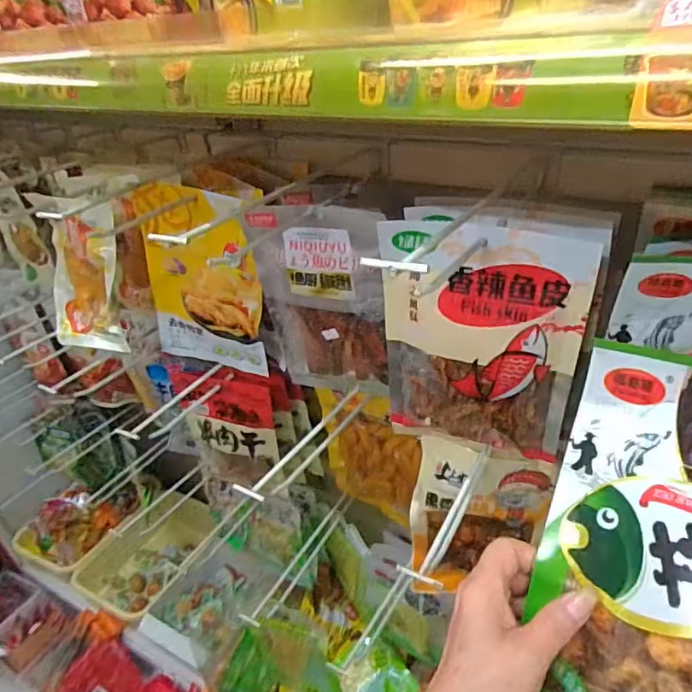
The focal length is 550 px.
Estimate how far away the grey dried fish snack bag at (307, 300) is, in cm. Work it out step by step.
Edges: (315, 205), (315, 387)
Actual size ≈ 20.8 cm
Size in pixels = 387 − 205 = 182 px
Distance from the camera = focal length × actual size / size in pixels = 550 × 20.8 / 182 = 62.9 cm
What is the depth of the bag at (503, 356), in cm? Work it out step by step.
Edges: (489, 224), (489, 445)
Actual size ≈ 19.8 cm
Size in pixels = 445 − 224 = 221 px
Distance from the camera = focal length × actual size / size in pixels = 550 × 19.8 / 221 = 49.3 cm
